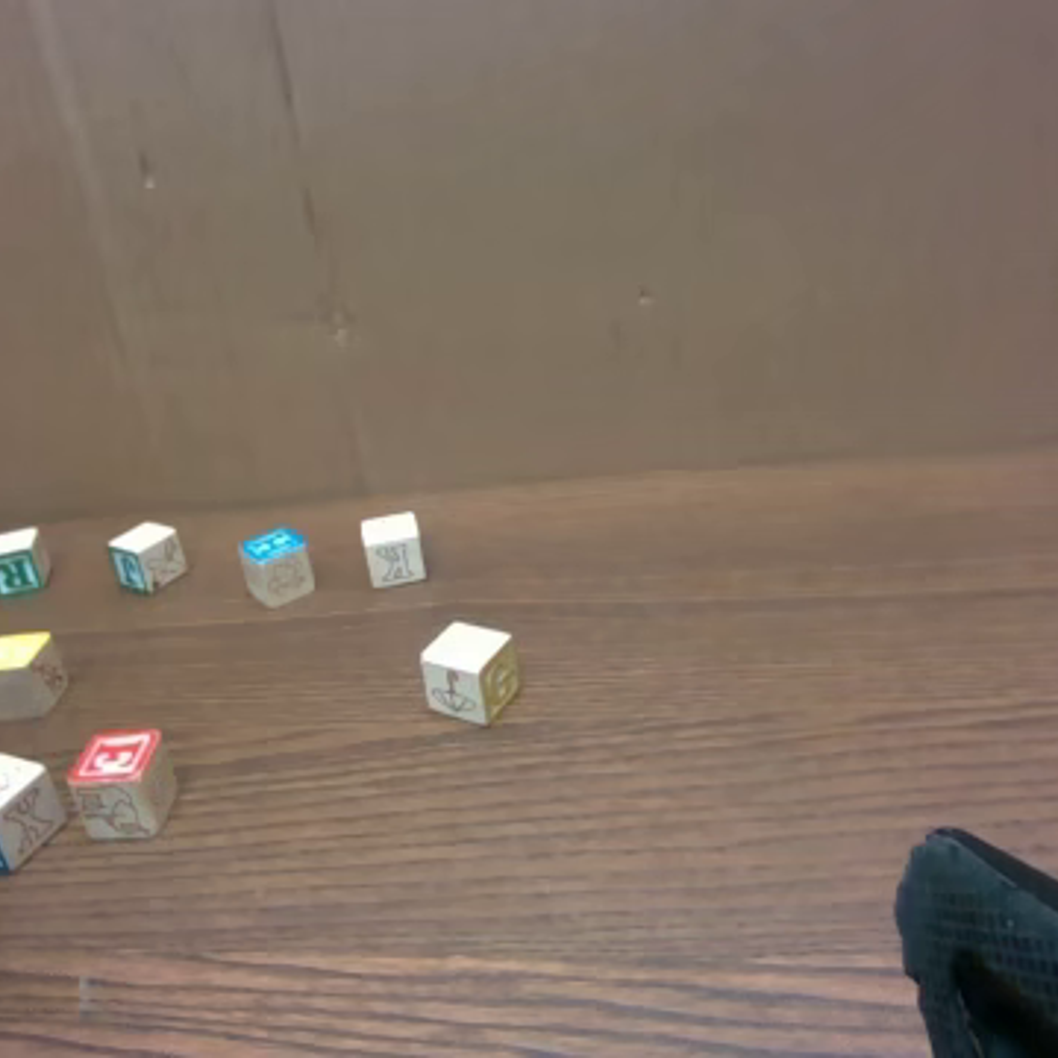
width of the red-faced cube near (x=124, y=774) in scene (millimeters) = 39
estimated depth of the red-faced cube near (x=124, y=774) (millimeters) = 366
